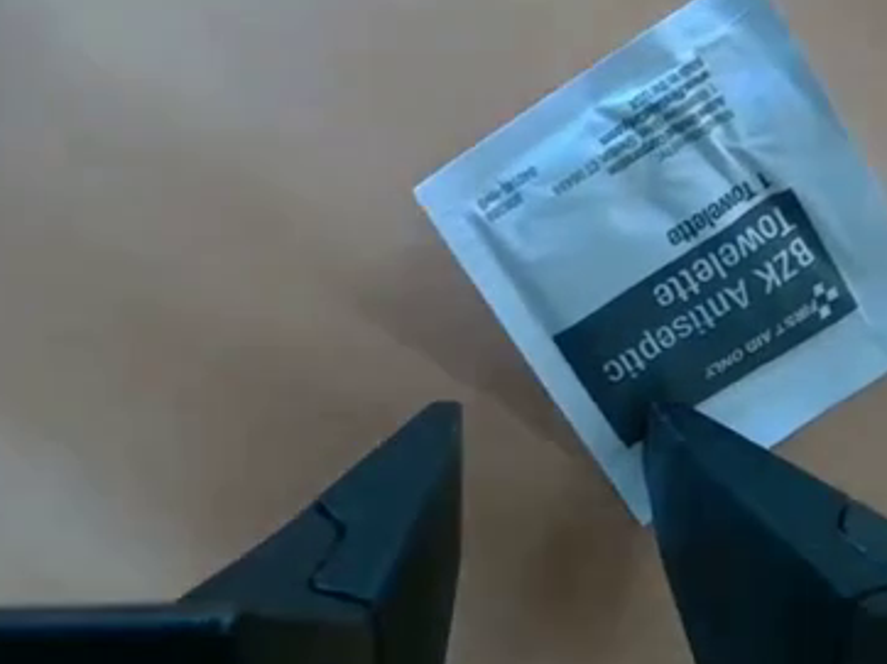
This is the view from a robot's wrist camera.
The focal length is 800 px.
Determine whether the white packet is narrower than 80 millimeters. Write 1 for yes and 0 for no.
1
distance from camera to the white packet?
98 millimeters.
